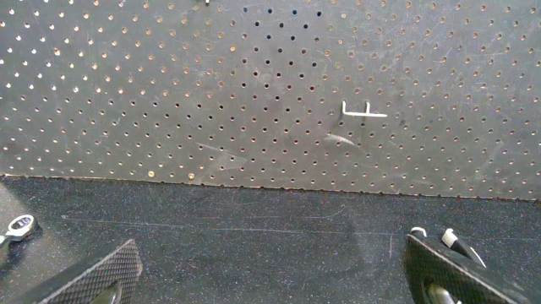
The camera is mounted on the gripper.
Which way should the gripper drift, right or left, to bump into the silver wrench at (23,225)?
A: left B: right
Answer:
A
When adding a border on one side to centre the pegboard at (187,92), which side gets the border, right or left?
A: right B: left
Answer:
B
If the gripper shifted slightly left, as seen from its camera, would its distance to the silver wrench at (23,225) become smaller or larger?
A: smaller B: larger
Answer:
A
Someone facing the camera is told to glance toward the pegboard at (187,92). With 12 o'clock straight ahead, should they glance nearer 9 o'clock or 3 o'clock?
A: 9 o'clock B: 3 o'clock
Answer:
B
